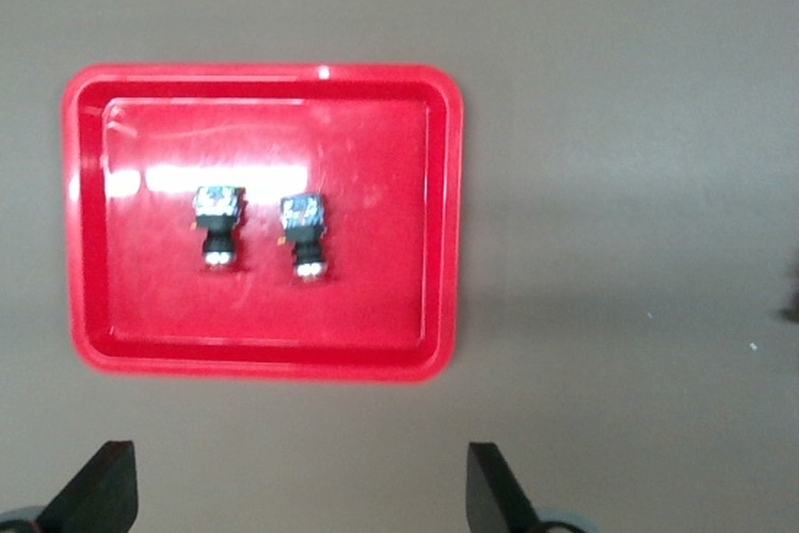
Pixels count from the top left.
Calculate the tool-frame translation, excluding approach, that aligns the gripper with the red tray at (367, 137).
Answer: 3.5 centimeters to the right, 14.2 centimeters up
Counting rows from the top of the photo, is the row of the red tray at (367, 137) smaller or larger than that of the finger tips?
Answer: smaller
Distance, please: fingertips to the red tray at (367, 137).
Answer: 36.7 centimeters
